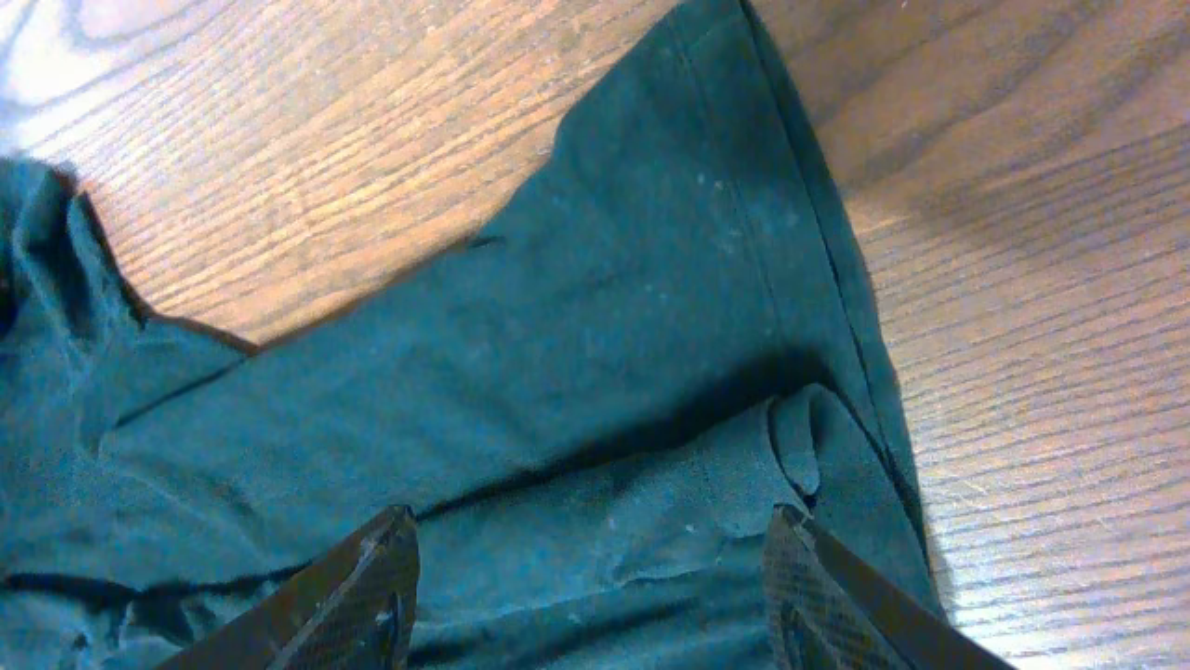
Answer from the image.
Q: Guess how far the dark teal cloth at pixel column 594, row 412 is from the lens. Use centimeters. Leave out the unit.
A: 22.2
